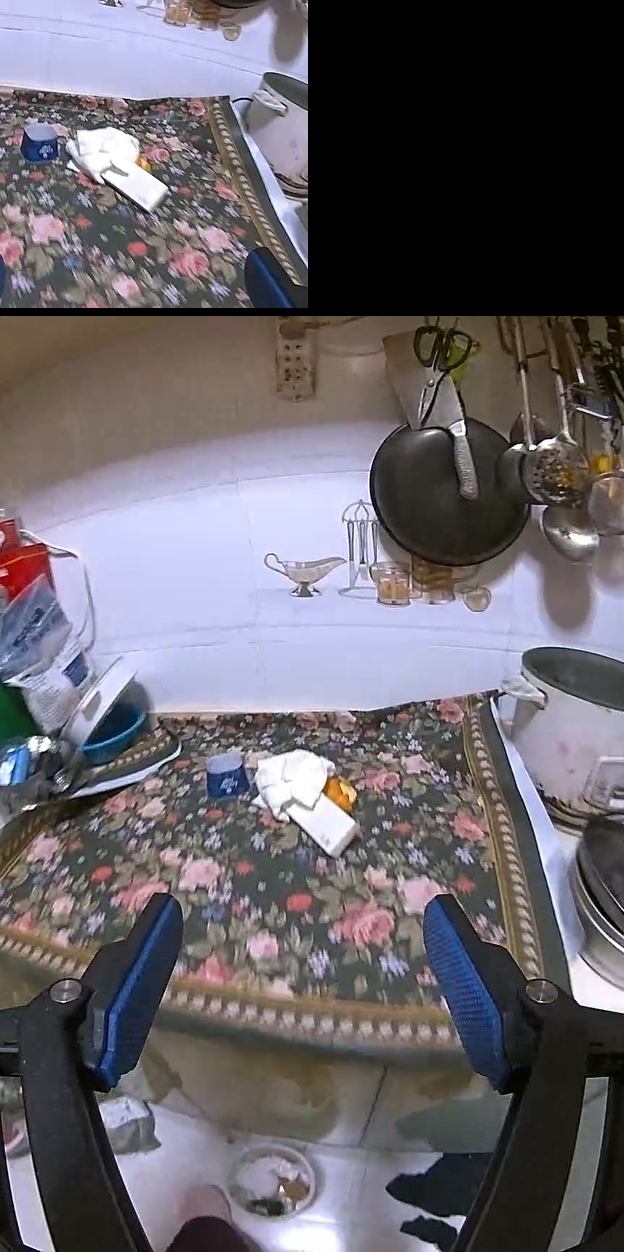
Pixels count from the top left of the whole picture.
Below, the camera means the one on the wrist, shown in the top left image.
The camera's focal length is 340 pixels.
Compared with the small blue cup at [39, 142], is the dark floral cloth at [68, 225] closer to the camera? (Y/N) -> Y
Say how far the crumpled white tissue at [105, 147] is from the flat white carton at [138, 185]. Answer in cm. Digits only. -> 8.5
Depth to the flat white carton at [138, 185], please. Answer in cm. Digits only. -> 53.5
